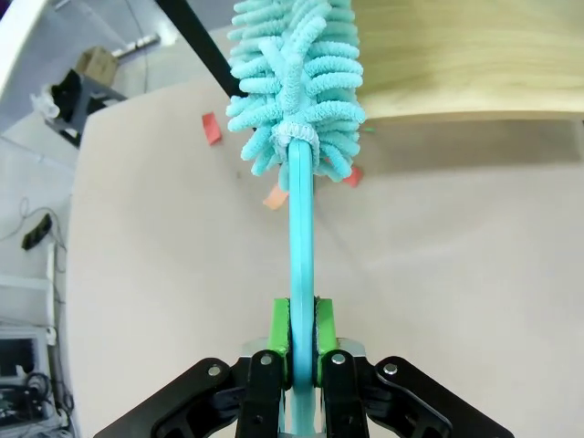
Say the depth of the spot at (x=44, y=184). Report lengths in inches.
It's about 68.0 inches away.
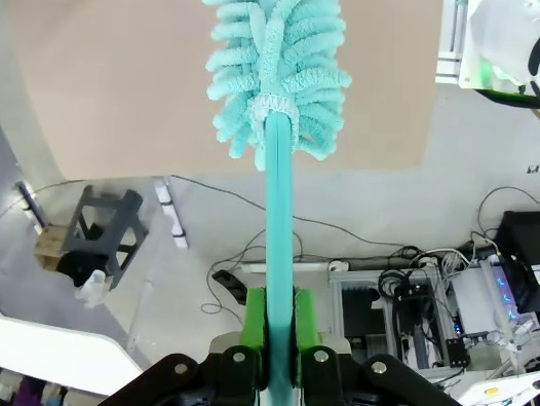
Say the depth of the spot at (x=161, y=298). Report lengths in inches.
It's about 94.8 inches away.
